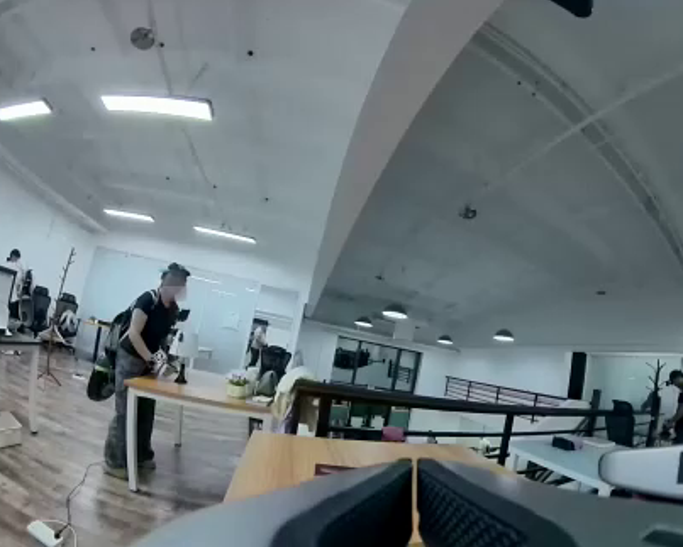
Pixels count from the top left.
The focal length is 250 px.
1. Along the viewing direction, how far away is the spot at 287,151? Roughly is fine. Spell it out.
Three hundred eighty-two centimetres
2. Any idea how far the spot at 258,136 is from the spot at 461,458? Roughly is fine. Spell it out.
Four hundred thirty centimetres
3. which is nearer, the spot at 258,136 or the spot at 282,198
The spot at 258,136
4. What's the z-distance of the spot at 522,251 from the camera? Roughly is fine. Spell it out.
Three hundred seventy-one centimetres
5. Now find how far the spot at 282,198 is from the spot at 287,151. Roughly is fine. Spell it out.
One hundred thirty-three centimetres
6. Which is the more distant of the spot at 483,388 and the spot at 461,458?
The spot at 483,388
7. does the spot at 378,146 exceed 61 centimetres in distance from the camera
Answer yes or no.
Yes
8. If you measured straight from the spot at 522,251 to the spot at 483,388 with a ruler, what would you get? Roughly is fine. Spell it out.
Three hundred fifty-six centimetres
